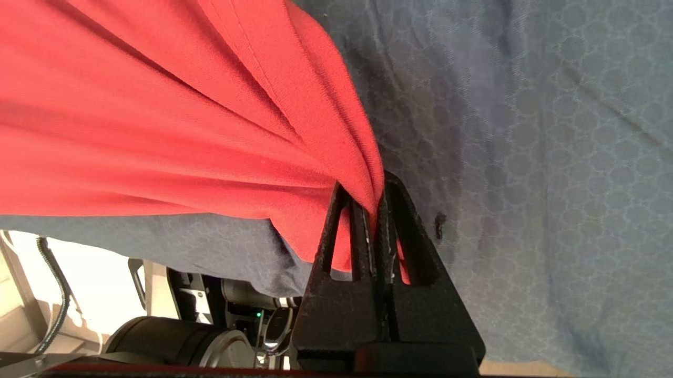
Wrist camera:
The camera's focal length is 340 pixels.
Input: Which is farther out, the spot at pixel (478, 71) or the spot at pixel (586, 228)?
Output: the spot at pixel (586, 228)
Input: How much distance separates the camera from the spot at pixel (397, 63)? No need to be exact. Spell it out.
Output: one hundred eight millimetres
Input: how far apart the spot at pixel (483, 228) and the spot at pixel (26, 308)
No need to be exact. Spell it out.
Output: one thousand nine hundred thirty-four millimetres
Input: How far away does the spot at pixel (26, 308) sit from the point where this was shot? No need to be exact. Spell it out.
Output: one thousand four hundred nineteen millimetres
Input: Estimate, in the real 3D scene, the distance from the spot at pixel (444, 130) to the spot at pixel (478, 71). No need to be exact. Spell it out.
Output: twenty-one millimetres
Input: distance the spot at pixel (397, 63) and the spot at pixel (586, 228)
No need to be exact. Spell it out.
Output: ninety-two millimetres
